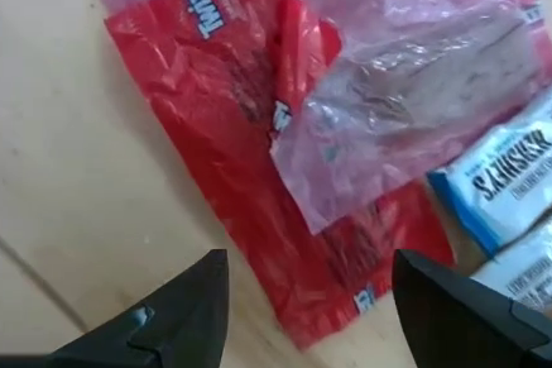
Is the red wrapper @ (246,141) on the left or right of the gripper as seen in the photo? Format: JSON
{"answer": "left"}
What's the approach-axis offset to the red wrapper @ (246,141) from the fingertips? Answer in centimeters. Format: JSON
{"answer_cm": 1.8}
